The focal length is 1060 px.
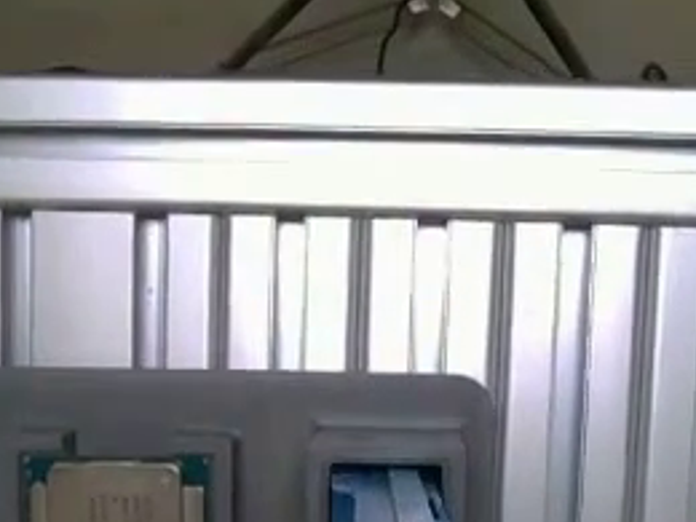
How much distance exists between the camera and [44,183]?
0.307 meters

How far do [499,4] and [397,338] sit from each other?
34.07 inches

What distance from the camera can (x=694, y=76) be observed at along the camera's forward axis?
1.176 metres

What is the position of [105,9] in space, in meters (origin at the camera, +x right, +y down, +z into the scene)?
(-0.264, -0.269, 1.192)

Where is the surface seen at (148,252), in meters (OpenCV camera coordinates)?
(-0.057, -0.002, 0.305)

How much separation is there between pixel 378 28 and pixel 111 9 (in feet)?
0.989

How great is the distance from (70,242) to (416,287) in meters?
0.100

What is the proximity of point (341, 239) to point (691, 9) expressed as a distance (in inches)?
39.07

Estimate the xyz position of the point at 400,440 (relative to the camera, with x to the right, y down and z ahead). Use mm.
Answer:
(14, 47, 273)

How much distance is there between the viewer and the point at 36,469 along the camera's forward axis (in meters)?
0.285

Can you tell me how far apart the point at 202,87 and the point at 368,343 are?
8.6cm

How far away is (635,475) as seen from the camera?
29.4 cm

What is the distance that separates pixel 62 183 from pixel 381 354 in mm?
104

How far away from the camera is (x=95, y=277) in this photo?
304 mm

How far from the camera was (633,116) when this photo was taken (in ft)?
0.984

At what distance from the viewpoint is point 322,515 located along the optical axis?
0.283 m

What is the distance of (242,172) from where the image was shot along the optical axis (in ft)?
1.000

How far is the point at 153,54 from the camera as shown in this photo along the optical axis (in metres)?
1.183
